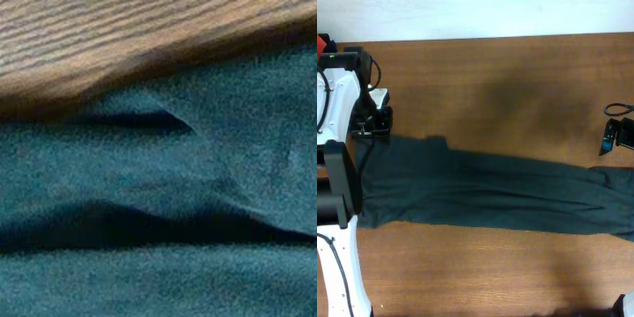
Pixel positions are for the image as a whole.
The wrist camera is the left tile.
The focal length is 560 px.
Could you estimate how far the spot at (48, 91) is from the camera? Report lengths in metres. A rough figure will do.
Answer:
0.18
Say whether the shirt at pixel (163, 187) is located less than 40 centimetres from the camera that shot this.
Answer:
Yes
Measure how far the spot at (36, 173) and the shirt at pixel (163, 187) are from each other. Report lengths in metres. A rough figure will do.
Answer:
0.04
